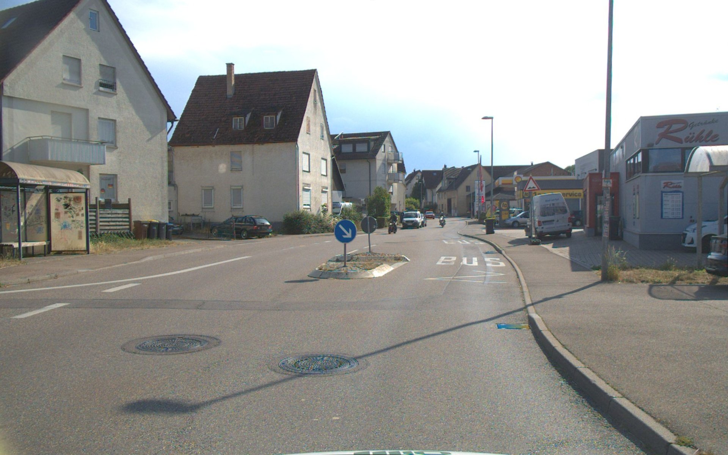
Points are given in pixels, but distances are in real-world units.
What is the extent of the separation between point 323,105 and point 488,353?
4759 cm

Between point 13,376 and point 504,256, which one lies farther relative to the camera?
point 504,256

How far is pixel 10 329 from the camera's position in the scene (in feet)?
27.9

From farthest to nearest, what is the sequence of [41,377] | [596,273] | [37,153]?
[37,153], [596,273], [41,377]

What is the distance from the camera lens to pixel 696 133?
2221cm

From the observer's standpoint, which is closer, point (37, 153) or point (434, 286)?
point (434, 286)

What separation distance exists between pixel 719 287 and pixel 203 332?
10248mm

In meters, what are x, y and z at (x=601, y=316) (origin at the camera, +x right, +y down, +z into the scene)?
(3.44, 1.31, 9.10)

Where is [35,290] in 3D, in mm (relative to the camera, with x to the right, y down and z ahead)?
(-6715, 1270, 12278)

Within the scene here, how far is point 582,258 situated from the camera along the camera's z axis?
830 inches

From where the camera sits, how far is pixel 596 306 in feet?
33.8

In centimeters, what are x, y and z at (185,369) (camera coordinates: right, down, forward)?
(-194, 145, 641)

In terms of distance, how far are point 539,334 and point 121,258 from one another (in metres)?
15.5

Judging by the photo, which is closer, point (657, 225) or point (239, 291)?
point (239, 291)

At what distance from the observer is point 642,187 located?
22.8 m

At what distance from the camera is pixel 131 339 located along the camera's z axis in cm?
794

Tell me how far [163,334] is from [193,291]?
4.54m

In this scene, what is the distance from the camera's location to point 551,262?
19912 mm

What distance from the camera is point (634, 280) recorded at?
46.1 feet

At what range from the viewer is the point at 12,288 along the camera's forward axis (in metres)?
12.9

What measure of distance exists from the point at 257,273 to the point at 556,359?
1095cm

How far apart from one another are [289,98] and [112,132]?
64.4ft

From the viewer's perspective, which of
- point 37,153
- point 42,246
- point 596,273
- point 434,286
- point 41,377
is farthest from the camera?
point 37,153
